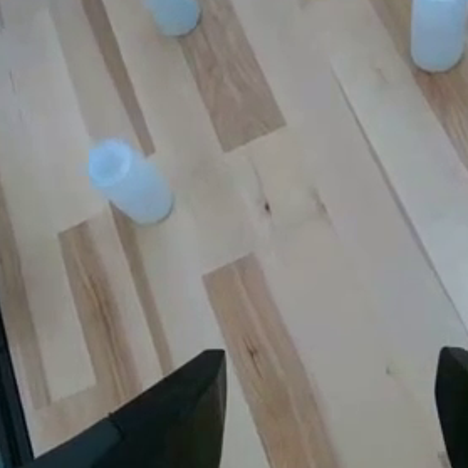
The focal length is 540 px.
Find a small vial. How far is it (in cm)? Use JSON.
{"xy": [126, 176], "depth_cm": 31.3}
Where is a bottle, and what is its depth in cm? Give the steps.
Position in the image: (442, 26)
Opposite edges: (411, 20), (466, 24)
Span in pixels = sqrt((466 - 411)^2 + (24 - 20)^2) = 55 px
Physical span ≈ 3.2 cm
Depth = focal length * physical span / span in pixels = 540 * 3.2 / 55 = 31.4 cm
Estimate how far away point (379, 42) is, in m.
0.364
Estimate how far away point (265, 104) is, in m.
0.371
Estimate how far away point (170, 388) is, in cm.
8.5
